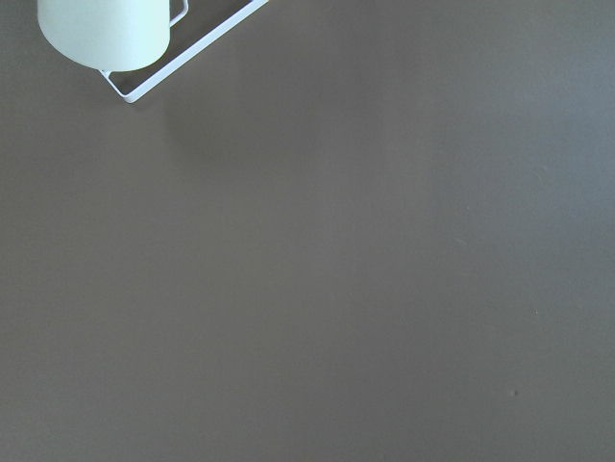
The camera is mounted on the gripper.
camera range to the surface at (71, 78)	0.36 meters
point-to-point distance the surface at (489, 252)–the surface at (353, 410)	0.18 meters
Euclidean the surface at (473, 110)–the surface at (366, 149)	0.10 meters
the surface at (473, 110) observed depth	0.39 meters
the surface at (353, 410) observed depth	0.37 meters
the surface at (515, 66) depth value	0.40 meters
